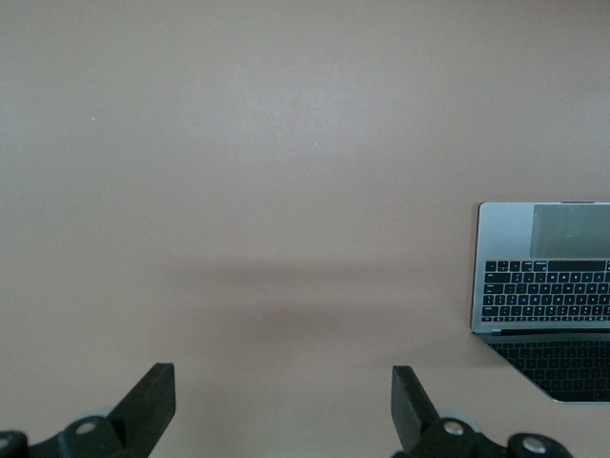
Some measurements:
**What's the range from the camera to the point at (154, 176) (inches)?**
21.7 inches

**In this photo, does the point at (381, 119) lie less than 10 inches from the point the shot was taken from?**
No

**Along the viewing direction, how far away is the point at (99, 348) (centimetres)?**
58.8 centimetres

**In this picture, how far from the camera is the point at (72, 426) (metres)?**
0.105 metres

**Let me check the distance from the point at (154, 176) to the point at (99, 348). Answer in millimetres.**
293 millimetres

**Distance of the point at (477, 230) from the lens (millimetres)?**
567 millimetres

